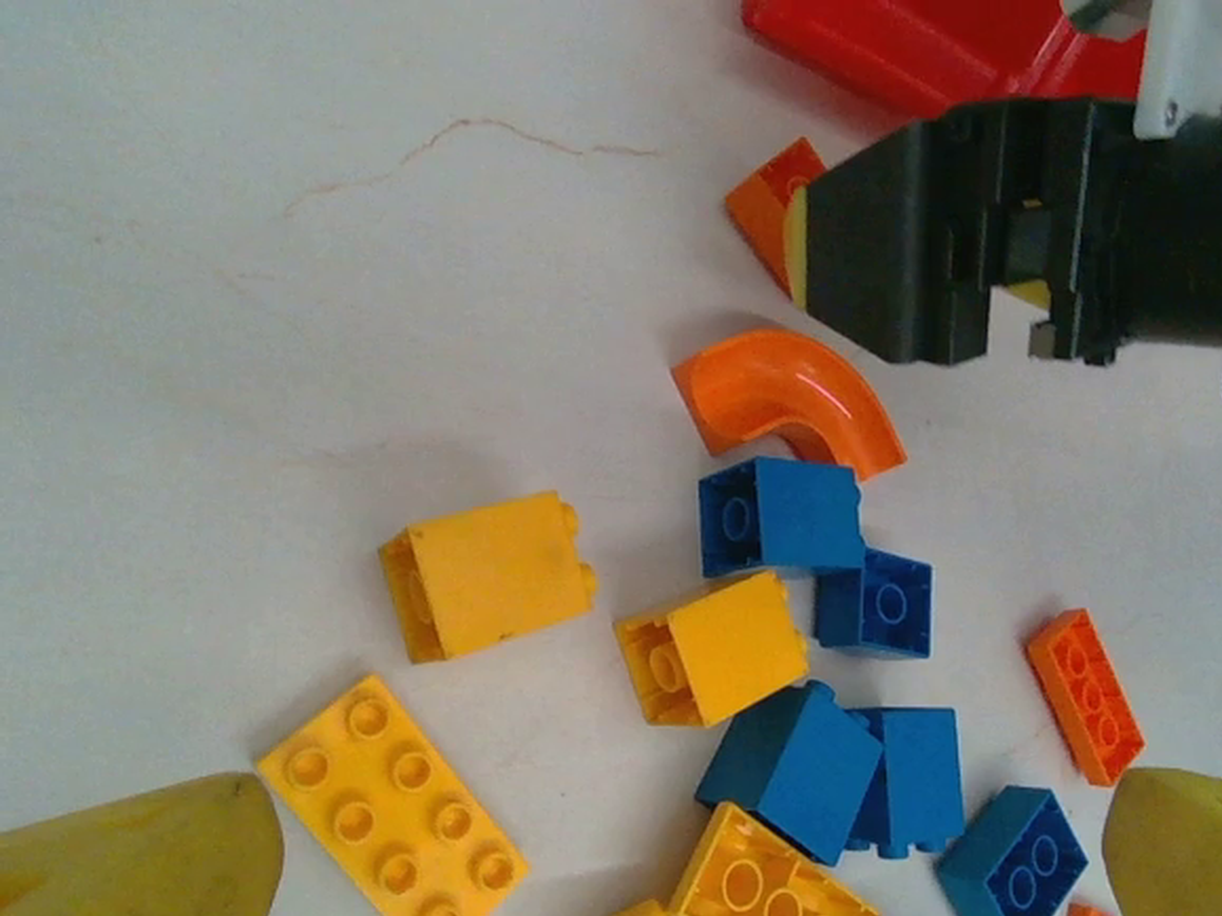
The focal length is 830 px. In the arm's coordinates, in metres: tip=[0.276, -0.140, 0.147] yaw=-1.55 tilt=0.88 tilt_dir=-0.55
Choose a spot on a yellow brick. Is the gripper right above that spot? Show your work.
Yellow brick: at (364, 779)
Where the gripper would land: (409, 771)
Offset right in the image: about -0.009 m
Offset up in the image: about -0.002 m
Image right, in the arm's axes = (cos(yaw), sin(yaw)) = (cos(-1.55), sin(-1.55)) = (0.021, -1.000)
Image up, in the arm's axes = (-sin(yaw), cos(yaw)) = (1.000, 0.021)
Move = offset right * image right + offset up * image up = -0.009 * (0.021, -1.000) + (-0.002) * (1.000, 0.021) = (-0.002, 0.009) m
Goal = tip + move = (0.276, -0.140) + (-0.002, 0.009) = (0.274, -0.131) m
Distance to move = sqrt((-0.002)^2 + 0.009^2) = 0.009 m
Lined up (within 0.02 m)? 0.009 < 0.02, so yes
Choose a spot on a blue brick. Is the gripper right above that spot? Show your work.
Blue brick: at (794, 760)
Where the gripper would land: (409, 771)
Offset right in the image: about 0.099 m
Offset up in the image: about -0.001 m
Image right, in the arm's axes = (cos(yaw), sin(yaw)) = (cos(-1.55), sin(-1.55)) = (0.021, -1.000)
Image up, in the arm's axes = (-sin(yaw), cos(yaw)) = (1.000, 0.021)
Move = offset right * image right + offset up * image up = 0.099 * (0.021, -1.000) + (-0.001) * (1.000, 0.021) = (0.001, -0.099) m
Goal = tip + move = (0.276, -0.140) + (0.001, -0.099) = (0.277, -0.239) m
Distance to move = sqrt(0.001^2 + (-0.099)^2) = 0.099 m
Lined up (within 0.02 m)? 0.099 >= 0.02, so no
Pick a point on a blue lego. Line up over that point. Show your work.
Blue lego: at (1016, 864)
Where the gripper would land: (409, 771)
Offset right in the image: about 0.204 m
Offset up in the image: about -0.038 m
Image right, in the arm's axes = (cos(yaw), sin(yaw)) = (cos(-1.55), sin(-1.55)) = (0.021, -1.000)
Image up, in the arm's axes = (-sin(yaw), cos(yaw)) = (1.000, 0.021)
Move = offset right * image right + offset up * image up = 0.204 * (0.021, -1.000) + (-0.038) * (1.000, 0.021) = (-0.034, -0.205) m
Goal = tip + move = (0.276, -0.140) + (-0.034, -0.205) = (0.242, -0.345) m
Distance to move = sqrt((-0.034)^2 + (-0.205)^2) = 0.208 m
Lined up to begin with (within 0.02 m)? 0.208 >= 0.02, so no
